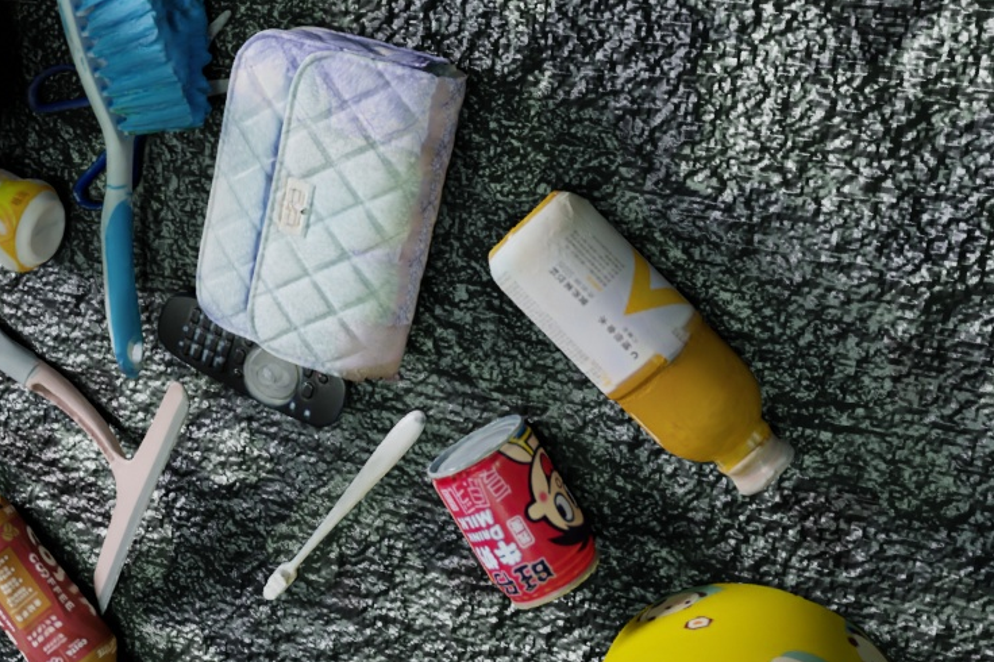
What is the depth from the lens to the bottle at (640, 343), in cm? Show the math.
Edge pixels: (521, 220), (778, 477)
True size across the line of sight ≈ 19.8 cm
Size in the image = sqrt((778 - 521)^2 + (477 - 220)^2) = 363 px
Focal length ≈ 1240 px
Depth = focal length * true size / size in the image = 1240 * 19.8 / 363 = 67.6 cm
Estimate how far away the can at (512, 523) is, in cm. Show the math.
Edge pixels: (470, 432), (565, 594)
True size across the line of sight ≈ 11.0 cm
Size in the image = sqrt((565 - 470)^2 + (594 - 432)^2) = 188 px
Depth = focal length * true size / size in the image = 1240 * 11.0 / 188 = 72.6 cm
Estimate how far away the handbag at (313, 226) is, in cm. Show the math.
Edge pixels: (358, 36), (286, 359)
True size across the line of sight ≈ 19.4 cm
Size in the image = sqrt((358 - 286)^2 + (359 - 36)^2) = 331 px
Depth = focal length * true size / size in the image = 1240 * 19.4 / 331 = 72.7 cm
